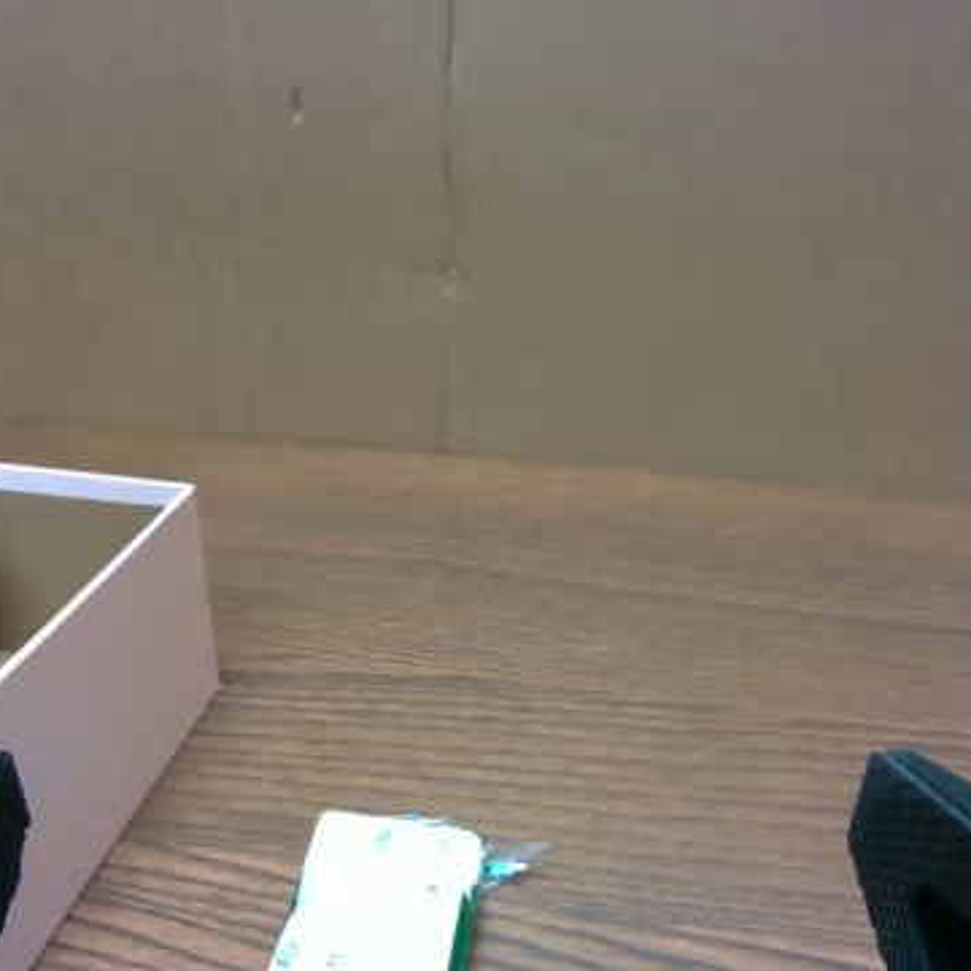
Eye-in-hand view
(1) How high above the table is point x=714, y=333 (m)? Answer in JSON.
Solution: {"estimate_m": 0.103}
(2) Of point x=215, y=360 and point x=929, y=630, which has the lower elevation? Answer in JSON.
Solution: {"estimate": "point x=929, y=630"}
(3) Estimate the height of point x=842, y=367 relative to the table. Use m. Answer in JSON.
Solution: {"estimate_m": 0.086}
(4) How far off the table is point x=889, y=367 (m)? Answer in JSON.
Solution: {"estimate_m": 0.088}
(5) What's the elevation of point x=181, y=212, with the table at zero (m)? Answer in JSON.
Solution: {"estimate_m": 0.167}
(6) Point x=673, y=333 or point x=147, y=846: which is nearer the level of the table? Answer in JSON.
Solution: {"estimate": "point x=147, y=846"}
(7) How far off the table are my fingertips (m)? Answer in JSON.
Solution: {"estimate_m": 0.191}
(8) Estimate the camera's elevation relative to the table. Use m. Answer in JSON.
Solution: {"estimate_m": 0.264}
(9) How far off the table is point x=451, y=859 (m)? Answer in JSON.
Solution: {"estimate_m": 0.027}
